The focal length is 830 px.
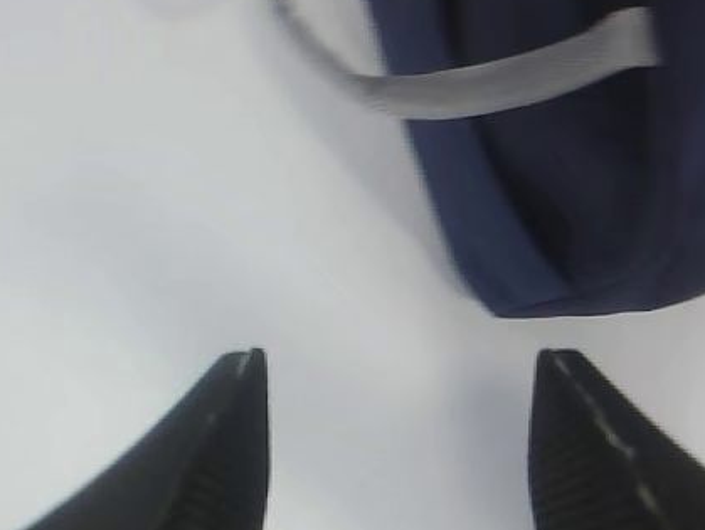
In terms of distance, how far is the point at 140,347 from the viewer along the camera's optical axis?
1.399ft

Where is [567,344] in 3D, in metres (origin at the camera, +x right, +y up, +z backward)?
(0.115, -0.042, -0.444)

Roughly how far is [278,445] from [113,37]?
9.08 inches

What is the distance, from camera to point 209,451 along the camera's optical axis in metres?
0.09

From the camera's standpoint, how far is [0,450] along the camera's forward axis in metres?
0.42

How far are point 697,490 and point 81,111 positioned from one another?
40.9 cm

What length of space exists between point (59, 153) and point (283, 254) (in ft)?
0.41

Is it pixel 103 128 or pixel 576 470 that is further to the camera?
pixel 103 128

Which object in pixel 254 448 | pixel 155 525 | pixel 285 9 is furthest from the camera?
pixel 285 9

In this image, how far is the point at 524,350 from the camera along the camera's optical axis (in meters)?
0.44

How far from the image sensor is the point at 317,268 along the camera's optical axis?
0.44 meters

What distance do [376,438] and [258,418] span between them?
32.7 cm

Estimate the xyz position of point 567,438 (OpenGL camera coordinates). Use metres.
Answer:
(0.026, -0.021, -0.101)

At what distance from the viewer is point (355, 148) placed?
44.6 cm

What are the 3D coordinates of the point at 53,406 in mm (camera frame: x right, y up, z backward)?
(-145, -68, -420)

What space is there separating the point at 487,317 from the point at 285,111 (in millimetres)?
155

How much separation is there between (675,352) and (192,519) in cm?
41.1

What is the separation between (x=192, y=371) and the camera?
0.43 metres

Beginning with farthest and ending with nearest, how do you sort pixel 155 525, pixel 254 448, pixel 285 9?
pixel 285 9 > pixel 254 448 > pixel 155 525

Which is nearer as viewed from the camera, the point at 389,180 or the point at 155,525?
the point at 155,525

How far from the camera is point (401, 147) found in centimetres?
44.9

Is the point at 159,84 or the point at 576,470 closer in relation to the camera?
the point at 576,470

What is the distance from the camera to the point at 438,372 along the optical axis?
438 millimetres
